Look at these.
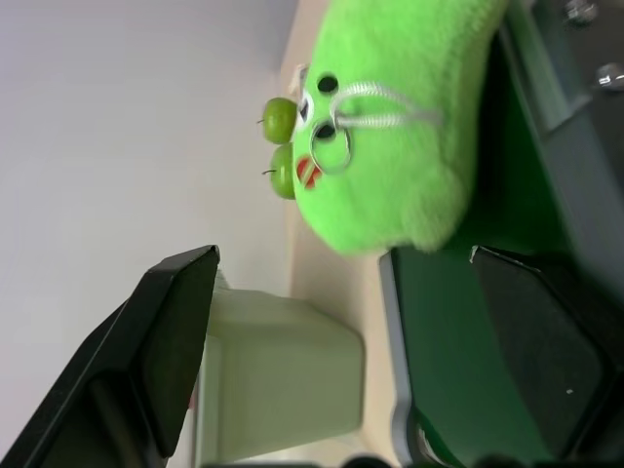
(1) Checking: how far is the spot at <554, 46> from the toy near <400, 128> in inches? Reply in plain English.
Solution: A string stretched from the spot at <554, 46> to the toy near <400, 128> would measure 1.7 inches.
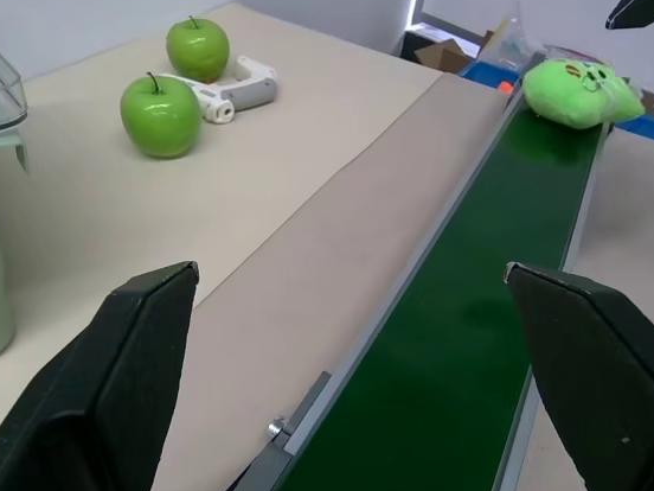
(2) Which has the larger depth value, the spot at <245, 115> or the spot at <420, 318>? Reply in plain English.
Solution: Of the pair the spot at <245, 115> and the spot at <420, 318>, the one farther out is the spot at <245, 115>.
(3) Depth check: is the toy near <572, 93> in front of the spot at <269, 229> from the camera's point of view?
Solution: No.
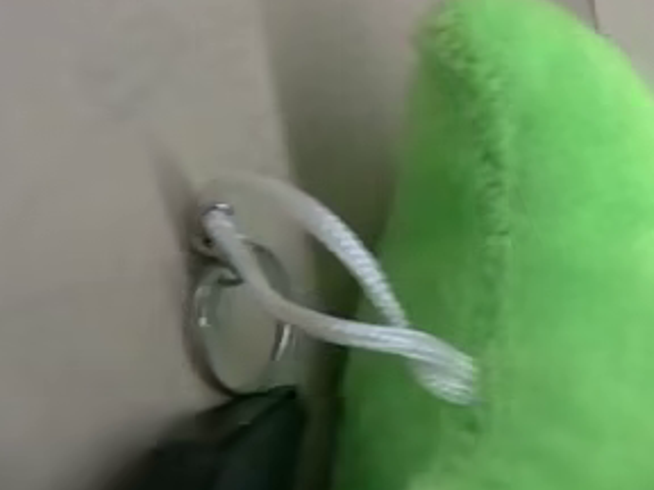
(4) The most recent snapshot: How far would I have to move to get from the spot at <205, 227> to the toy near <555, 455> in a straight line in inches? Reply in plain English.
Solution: A string stretched from the spot at <205, 227> to the toy near <555, 455> would measure 1.8 inches.
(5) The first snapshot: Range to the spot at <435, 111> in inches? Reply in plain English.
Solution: The spot at <435, 111> sits 4.1 inches from the camera.
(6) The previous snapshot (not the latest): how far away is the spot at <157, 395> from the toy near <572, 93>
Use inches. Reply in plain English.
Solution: The estimated distance from the spot at <157, 395> to the toy near <572, 93> is 20.7 inches.
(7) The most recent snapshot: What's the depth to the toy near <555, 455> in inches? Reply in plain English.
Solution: The camera is separated from the toy near <555, 455> by 3.1 inches.
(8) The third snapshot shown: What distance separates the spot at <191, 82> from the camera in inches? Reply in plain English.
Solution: The camera's distance to the spot at <191, 82> comes out to 4.0 inches.
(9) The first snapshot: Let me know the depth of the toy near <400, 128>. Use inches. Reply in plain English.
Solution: Measured from the camera, the toy near <400, 128> is 4.3 inches away.
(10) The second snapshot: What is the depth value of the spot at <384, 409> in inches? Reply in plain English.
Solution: The estimated depth of the spot at <384, 409> from the camera is 9.2 inches.
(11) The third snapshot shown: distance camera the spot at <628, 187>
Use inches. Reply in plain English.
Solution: From the lens, the spot at <628, 187> is about 3.6 inches away.
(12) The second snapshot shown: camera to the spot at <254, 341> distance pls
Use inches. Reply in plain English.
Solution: Seen from the camera, the spot at <254, 341> lies at a depth of 13.0 inches.
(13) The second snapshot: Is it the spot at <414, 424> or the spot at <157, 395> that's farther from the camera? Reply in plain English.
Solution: Seen from the camera, of the spot at <414, 424> and the spot at <157, 395> the further one is the spot at <414, 424>.
